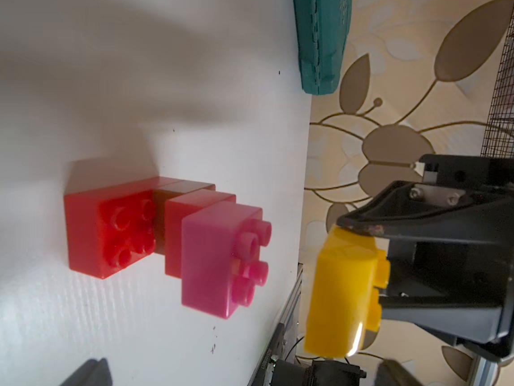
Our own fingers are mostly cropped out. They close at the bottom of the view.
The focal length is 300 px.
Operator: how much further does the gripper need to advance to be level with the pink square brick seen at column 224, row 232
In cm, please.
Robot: About 2.4 cm
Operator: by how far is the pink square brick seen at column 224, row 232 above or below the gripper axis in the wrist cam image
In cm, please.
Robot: 3.5 cm up
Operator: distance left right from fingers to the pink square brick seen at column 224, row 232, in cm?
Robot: 0.6 cm to the left
